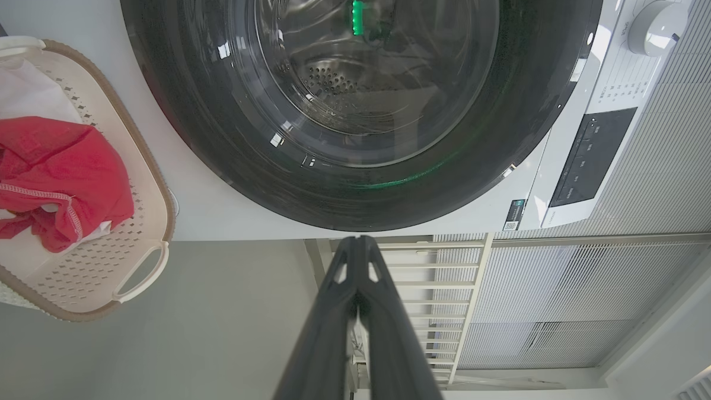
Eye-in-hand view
The distance from the camera to the point at column 408, row 110 comes out to 384 mm.
Measured in 3D, the distance from the point at column 274, row 180 to the point at column 287, row 189 is 22 mm.
The 3D distance between the point at column 408, row 110 and the point at column 431, row 94 comes to 36 mm.
The point at column 215, row 126 lies at roughly 352 mm from the camera.
The point at column 274, row 180 sits 397 mm from the camera.
